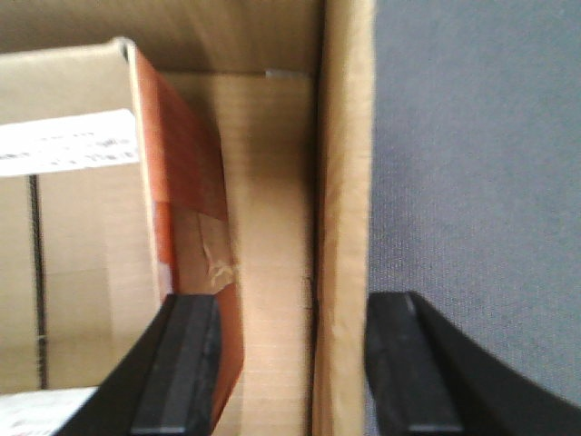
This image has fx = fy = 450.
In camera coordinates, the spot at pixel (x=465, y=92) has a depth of 29.4 cm.
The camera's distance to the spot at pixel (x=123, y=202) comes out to 27.2 cm.
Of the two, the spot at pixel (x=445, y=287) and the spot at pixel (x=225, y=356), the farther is the spot at pixel (x=445, y=287).
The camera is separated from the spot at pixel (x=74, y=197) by 27.5 cm.
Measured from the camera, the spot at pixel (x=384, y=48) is 30.4 cm away.
